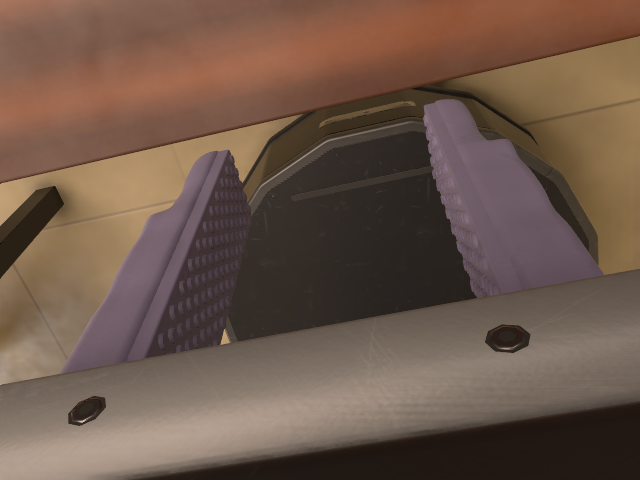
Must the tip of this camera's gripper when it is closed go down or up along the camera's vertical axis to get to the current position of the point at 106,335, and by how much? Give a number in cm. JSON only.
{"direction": "down", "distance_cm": 4.0}

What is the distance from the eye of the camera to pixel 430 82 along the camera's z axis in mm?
230

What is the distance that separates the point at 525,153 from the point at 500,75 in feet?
0.829

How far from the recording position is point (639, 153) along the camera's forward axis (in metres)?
1.086

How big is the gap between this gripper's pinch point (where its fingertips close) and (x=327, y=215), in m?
0.693

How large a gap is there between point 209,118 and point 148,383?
17.6cm

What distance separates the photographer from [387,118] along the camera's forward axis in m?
0.838

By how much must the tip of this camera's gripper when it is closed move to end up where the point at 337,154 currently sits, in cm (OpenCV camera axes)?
(2.0, -9.3, 64.6)

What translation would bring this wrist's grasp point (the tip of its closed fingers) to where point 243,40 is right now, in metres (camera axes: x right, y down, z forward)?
(-0.032, -0.050, 0.039)

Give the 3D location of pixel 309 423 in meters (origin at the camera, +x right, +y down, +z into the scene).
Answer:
(-0.001, 0.019, 0.064)

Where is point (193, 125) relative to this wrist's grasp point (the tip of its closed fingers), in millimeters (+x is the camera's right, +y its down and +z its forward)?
(-53, -22, 56)

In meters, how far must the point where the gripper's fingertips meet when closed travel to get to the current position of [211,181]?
0.040

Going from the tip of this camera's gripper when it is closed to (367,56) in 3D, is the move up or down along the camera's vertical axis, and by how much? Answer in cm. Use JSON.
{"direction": "up", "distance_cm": 4.5}

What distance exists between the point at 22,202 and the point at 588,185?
3.444ft

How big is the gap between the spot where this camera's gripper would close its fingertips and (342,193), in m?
0.677

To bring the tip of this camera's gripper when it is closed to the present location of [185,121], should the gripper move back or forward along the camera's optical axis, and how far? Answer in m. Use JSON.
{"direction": "forward", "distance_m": 0.055}

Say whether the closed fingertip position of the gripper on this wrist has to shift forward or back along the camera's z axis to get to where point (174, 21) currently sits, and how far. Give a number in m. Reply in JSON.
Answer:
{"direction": "forward", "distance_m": 0.037}

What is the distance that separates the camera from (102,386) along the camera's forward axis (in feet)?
0.256

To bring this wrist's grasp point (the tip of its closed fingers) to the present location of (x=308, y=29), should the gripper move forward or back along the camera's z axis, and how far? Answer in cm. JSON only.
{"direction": "forward", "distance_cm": 3.7}

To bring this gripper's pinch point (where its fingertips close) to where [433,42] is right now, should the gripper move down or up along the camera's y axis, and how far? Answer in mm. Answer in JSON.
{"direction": "up", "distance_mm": 49}
